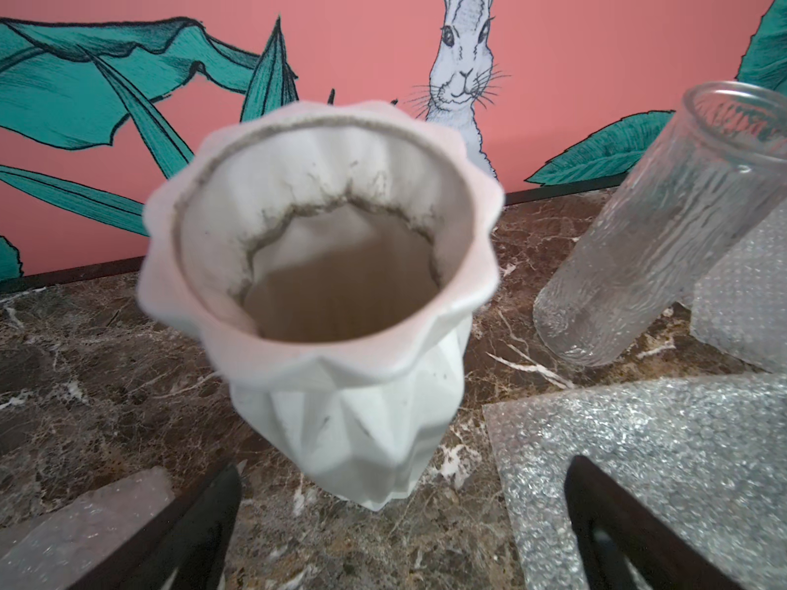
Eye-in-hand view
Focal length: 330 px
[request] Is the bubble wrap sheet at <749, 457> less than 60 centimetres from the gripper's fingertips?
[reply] yes
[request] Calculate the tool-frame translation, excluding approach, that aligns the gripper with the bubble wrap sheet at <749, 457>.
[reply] 27.7 centimetres to the right, then 14.5 centimetres down
